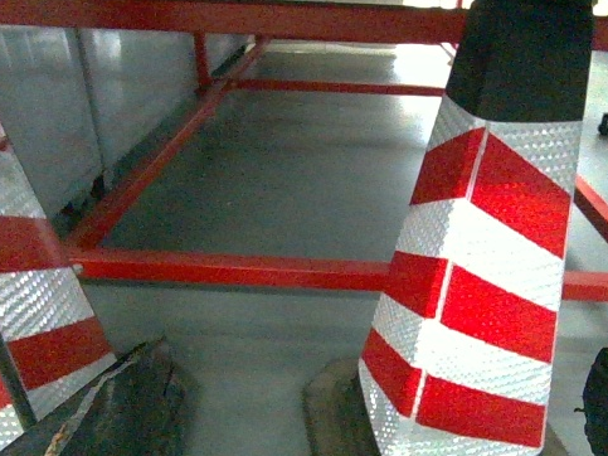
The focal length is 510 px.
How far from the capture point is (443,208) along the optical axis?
486 millimetres

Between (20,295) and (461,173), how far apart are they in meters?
0.436

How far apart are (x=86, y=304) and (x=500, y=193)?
477 millimetres

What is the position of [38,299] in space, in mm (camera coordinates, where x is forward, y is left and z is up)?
(531, 269, -73)

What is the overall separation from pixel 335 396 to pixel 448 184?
430 millimetres

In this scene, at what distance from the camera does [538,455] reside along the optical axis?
59.9 cm

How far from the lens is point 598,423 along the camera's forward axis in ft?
0.301

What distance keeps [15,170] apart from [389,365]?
1.475 ft

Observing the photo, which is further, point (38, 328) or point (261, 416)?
point (261, 416)

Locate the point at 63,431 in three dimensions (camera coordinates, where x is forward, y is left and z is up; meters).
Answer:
(0.071, 0.033, -0.028)

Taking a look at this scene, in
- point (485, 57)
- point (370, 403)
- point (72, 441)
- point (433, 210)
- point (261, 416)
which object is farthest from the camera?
point (261, 416)

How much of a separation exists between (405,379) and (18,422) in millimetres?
391

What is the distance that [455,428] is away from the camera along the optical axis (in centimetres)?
55.6

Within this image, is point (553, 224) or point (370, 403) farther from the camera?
point (370, 403)

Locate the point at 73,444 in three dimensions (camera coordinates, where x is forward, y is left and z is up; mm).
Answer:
(71, 32, -30)

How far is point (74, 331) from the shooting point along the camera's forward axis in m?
0.588

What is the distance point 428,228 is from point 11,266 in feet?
1.338

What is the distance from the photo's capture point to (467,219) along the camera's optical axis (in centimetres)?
46.3

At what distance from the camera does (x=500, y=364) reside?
0.532m

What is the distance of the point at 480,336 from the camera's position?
1.688 feet

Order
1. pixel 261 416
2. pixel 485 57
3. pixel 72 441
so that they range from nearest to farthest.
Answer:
pixel 72 441
pixel 485 57
pixel 261 416

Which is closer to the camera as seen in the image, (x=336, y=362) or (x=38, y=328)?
(x=38, y=328)

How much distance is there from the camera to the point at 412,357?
1.767 ft
